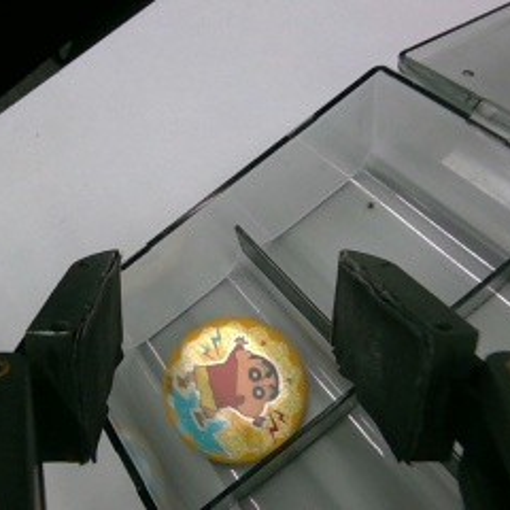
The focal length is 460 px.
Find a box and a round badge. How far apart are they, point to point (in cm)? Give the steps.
Box: at (447, 162), depth: about 13.6 cm
Round badge: at (234, 383), depth: about 14.1 cm
Offset in the image plane: about 9.2 cm
Depth offset = 14.1 - 13.6 = 0.5 cm
Distance = sqrt(offset in the image plane^2 + depth offset^2) = sqrt(9.2^2 + 0.5^2) = 9.2 cm
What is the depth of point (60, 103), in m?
0.243
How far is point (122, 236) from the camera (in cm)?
19.3
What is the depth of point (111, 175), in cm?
21.0
